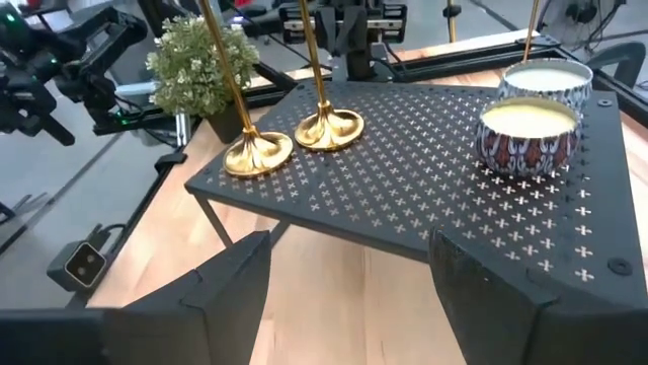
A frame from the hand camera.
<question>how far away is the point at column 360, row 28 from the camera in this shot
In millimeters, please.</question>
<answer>460 millimeters</answer>
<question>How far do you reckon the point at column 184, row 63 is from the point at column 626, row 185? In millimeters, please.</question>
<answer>526 millimeters</answer>
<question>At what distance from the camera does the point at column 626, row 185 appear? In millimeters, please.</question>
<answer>202 millimeters</answer>
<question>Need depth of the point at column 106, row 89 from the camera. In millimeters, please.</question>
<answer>739 millimeters</answer>
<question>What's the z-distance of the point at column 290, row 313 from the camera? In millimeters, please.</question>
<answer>331 millimeters</answer>
